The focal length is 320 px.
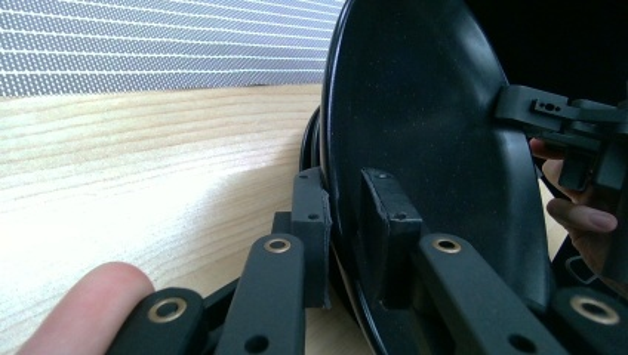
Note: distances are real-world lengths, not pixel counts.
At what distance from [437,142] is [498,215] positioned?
0.212 feet

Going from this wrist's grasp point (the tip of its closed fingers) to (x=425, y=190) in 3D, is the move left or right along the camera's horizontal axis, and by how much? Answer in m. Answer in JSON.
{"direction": "right", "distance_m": 0.051}

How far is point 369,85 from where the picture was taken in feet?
0.533

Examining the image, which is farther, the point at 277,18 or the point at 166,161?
the point at 277,18

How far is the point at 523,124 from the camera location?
214 mm

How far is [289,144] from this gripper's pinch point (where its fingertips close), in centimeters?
11.0

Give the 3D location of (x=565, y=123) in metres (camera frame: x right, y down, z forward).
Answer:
(0.164, -0.036, 0.209)

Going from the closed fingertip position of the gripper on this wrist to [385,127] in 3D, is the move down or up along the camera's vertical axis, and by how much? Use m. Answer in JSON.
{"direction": "up", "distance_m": 0.033}

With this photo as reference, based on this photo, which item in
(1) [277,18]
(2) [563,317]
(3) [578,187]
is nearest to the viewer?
(2) [563,317]

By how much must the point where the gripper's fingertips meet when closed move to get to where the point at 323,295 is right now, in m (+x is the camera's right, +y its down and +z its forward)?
(-0.007, 0.022, -0.032)

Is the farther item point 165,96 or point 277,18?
point 277,18

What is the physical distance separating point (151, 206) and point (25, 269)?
4.9cm

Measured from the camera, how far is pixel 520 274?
0.643ft

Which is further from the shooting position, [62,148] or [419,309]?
[62,148]

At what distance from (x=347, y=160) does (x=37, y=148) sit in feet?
0.431

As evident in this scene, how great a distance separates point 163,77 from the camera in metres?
0.186

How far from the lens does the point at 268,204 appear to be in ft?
0.603

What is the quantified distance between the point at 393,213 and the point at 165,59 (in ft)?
0.580

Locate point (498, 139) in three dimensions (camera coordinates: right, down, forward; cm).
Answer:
(12.6, -2.6, 21.9)

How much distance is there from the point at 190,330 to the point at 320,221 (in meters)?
0.036

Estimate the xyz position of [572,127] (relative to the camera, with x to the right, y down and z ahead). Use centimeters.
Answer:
(16.6, -3.2, 20.5)

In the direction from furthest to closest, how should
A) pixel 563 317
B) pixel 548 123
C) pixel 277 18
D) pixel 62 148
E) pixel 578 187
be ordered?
pixel 277 18 → pixel 578 187 → pixel 548 123 → pixel 62 148 → pixel 563 317

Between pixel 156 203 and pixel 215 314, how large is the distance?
10.4cm

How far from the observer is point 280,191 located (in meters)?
0.193

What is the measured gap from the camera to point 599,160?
0.685 ft

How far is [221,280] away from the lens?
0.494 ft

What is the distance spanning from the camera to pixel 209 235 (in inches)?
6.21
